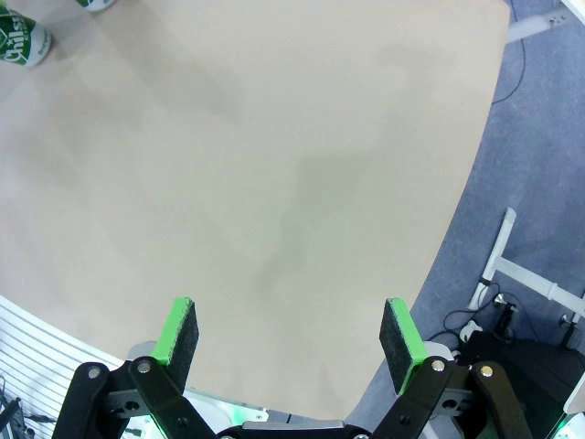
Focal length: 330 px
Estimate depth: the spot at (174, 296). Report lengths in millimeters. 332 mm
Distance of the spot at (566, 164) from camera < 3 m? yes
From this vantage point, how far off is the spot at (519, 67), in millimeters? 1165 mm
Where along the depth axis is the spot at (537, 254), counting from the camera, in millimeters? 1360 mm
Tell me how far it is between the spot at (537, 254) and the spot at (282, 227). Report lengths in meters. 1.625 m
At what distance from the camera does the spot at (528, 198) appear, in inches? 50.9 in
